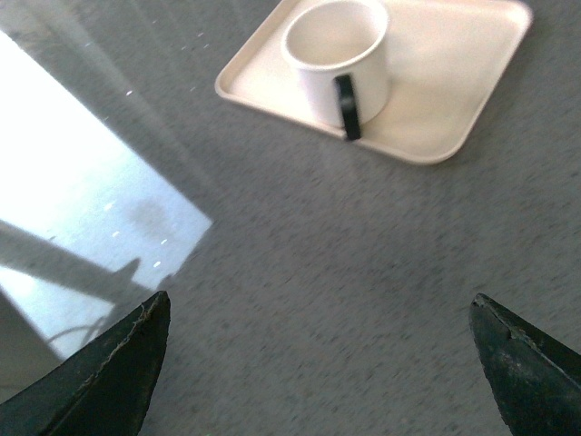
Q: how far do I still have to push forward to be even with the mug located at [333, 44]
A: The mug located at [333, 44] is 30.7 centimetres ahead.
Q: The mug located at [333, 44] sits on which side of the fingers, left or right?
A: Right, no doubt.
